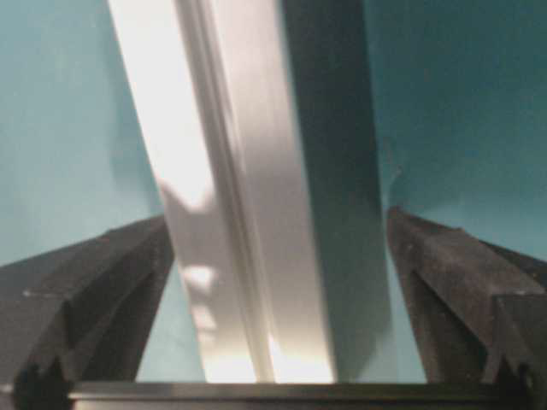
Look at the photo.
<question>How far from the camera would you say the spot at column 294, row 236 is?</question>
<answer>approx. 4.6 inches</answer>
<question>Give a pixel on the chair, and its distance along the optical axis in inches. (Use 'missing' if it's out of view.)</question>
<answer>missing</answer>
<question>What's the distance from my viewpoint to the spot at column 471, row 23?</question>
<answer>approx. 5.9 inches</answer>
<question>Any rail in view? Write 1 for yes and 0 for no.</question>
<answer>1</answer>
